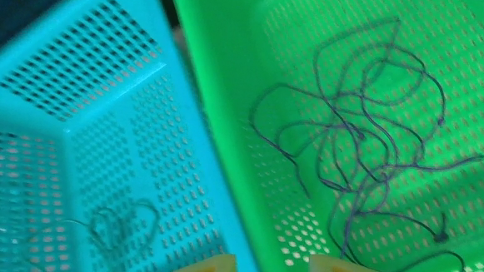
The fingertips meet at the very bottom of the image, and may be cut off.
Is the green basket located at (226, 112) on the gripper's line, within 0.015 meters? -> No.
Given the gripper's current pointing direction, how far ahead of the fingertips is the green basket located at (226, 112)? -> 14.0 centimeters.
